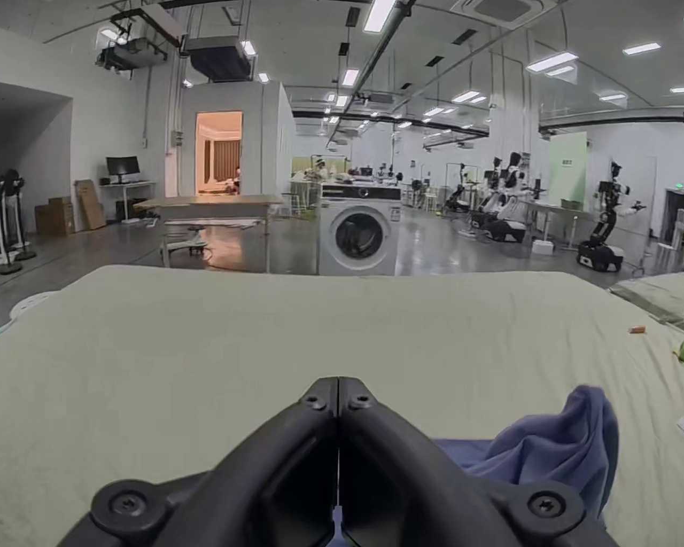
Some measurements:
- point x=512, y=185 z distance from camera (metres): 4.42
- point x=451, y=255 camera depth (metres): 3.74
- depth to point x=200, y=404 (metres): 0.41
